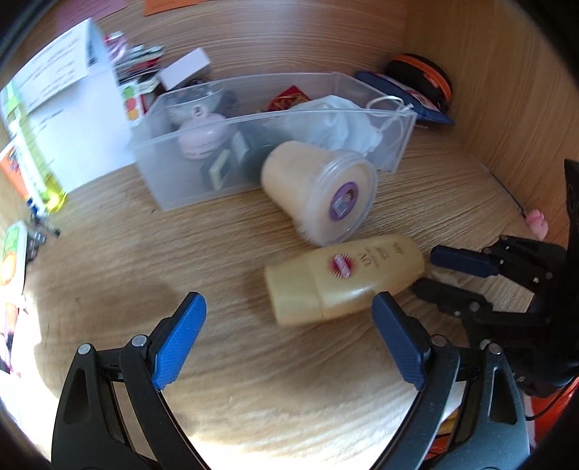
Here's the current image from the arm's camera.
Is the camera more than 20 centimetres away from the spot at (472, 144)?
Yes.
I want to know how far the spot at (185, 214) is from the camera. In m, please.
0.181 metres.
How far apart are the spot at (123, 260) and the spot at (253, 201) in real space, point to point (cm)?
12.8 centimetres.
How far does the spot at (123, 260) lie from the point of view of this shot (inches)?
5.9 inches.
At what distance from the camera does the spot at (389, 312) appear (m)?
0.089 metres.
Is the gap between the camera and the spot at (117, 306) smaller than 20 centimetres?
Yes.
